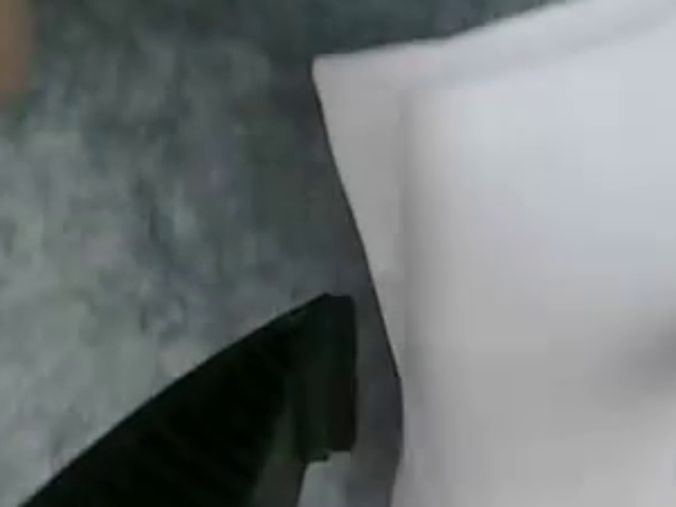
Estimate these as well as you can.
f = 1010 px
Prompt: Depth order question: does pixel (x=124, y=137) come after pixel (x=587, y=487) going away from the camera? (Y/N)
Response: N.

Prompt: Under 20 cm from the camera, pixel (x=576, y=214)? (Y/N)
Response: Y.

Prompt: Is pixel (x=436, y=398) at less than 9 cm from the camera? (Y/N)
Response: N.

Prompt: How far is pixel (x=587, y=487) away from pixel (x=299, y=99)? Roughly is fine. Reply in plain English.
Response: About 7 cm, straight-line.

